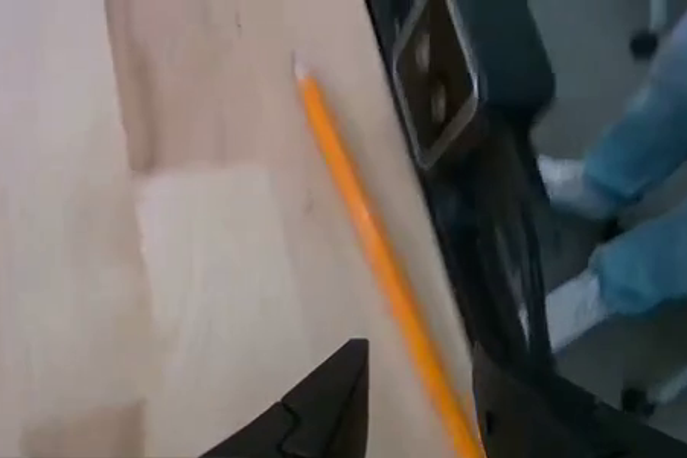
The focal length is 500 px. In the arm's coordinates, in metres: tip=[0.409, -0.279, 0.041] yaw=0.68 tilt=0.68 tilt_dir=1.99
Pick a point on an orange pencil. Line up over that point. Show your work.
Orange pencil: pixel (389, 289)
Spot straight below the gripper: (384, 385)
Gap right in the image ≈ 0.001 m
Gap up in the image ≈ 0.031 m
Image right, in the arm's axes = (cos(yaw), sin(yaw)) = (cos(0.68), sin(0.68)) = (0.778, 0.629)
Image up, in the arm's axes = (-sin(yaw), cos(yaw)) = (-0.629, 0.778)
Move = gap right × image right + gap up × image up = 0.001 × (0.778, 0.629) + 0.031 × (-0.629, 0.778) = (-0.019, 0.025) m
Target = tip + move = (0.409, -0.279) + (-0.019, 0.025) = (0.390, -0.254) m
Distance to move = √((-0.019)² + 0.025²) = 0.031 m
Lined up to begin with (within 0.02 m)? 0.031 ≥ 0.02, so no
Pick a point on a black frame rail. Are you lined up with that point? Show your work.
Black frame rail: pixel (465, 137)
Spot straight below the gripper: (384, 385)
Gap right in the image ≈ 0.016 m
Gap up in the image ≈ 0.068 m
Image right, in the arm's axes = (cos(yaw), sin(yaw)) = (cos(0.68), sin(0.68)) = (0.778, 0.629)
Image up, in the arm's axes = (-sin(yaw), cos(yaw)) = (-0.629, 0.778)
Move = gap right × image right + gap up × image up = 0.016 × (0.778, 0.629) + 0.068 × (-0.629, 0.778) = (-0.030, 0.063) m
Target = tip + move = (0.409, -0.279) + (-0.030, 0.063) = (0.379, -0.216) m
Distance to move = √((-0.030)² + 0.063²) = 0.070 m
Lined up (within 0.02 m)? 0.070 ≥ 0.02, so no
